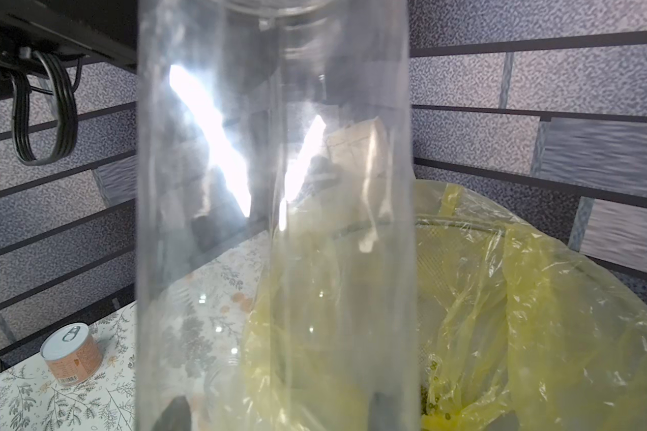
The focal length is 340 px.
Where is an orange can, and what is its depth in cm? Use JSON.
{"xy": [68, 351], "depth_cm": 56.0}
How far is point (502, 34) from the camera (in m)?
0.483
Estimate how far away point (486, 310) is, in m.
0.311
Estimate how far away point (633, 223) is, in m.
0.448
